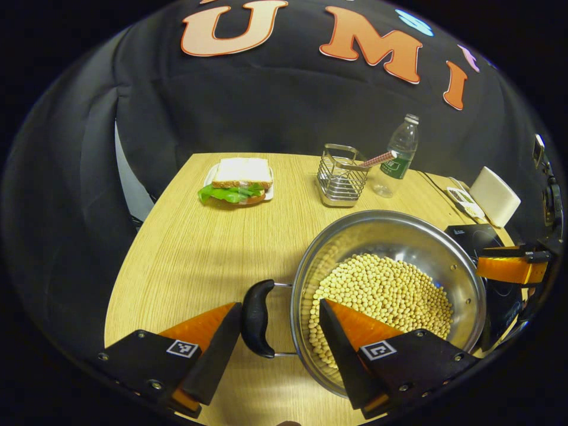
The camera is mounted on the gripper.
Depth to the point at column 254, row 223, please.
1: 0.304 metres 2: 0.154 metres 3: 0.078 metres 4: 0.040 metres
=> 1: 0.304 metres
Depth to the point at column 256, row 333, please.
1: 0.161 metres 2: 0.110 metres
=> 2: 0.110 metres
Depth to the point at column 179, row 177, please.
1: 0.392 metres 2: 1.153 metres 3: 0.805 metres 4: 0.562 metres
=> 1: 0.392 metres
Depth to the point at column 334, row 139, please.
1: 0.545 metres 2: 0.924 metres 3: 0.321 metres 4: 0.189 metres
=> 1: 0.545 metres
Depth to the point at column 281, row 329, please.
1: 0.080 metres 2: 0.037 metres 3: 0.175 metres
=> 3: 0.175 metres
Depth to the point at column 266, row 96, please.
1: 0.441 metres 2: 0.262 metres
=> 1: 0.441 metres
